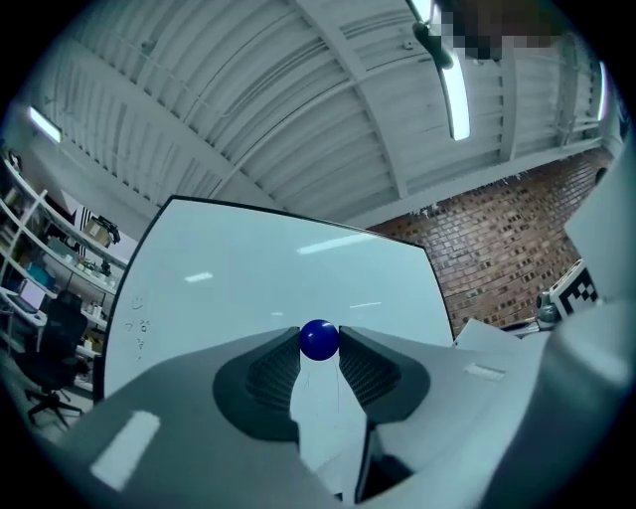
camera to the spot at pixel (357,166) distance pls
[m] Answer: Around 1.469 meters
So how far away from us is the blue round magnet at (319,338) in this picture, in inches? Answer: Around 3.7 inches
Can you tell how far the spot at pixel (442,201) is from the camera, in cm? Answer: Around 125.7 centimeters
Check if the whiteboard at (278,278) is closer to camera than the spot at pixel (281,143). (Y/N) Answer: Y
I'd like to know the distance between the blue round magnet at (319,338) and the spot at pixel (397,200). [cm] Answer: Around 190.8 centimeters
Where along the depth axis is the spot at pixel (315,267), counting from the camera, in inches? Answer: Around 16.5 inches
